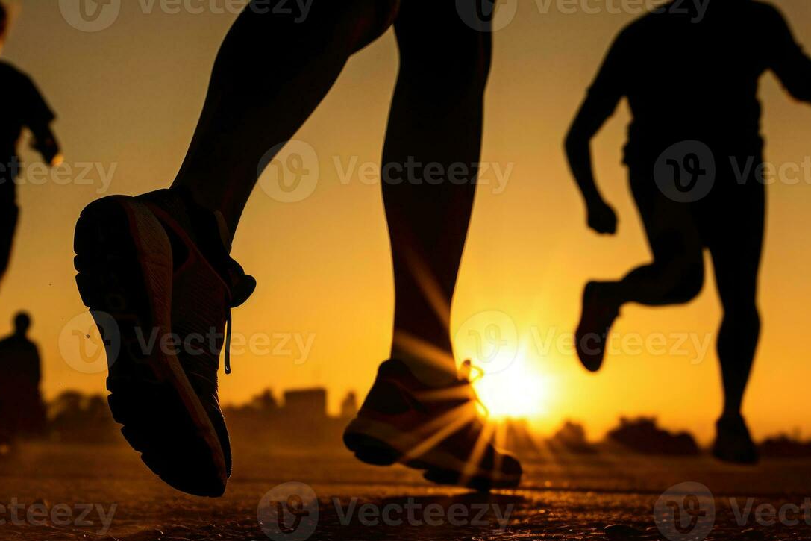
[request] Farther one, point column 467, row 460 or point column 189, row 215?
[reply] Point column 467, row 460
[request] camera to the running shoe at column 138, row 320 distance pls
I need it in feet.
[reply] Roughly 4.2 feet
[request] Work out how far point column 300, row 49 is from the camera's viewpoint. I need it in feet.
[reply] Roughly 4.4 feet
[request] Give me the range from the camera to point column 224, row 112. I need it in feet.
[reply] Roughly 4.4 feet
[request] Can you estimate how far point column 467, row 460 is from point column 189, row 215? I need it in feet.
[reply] Roughly 1.5 feet
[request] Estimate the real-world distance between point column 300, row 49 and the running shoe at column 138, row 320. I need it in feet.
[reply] Roughly 1.0 feet
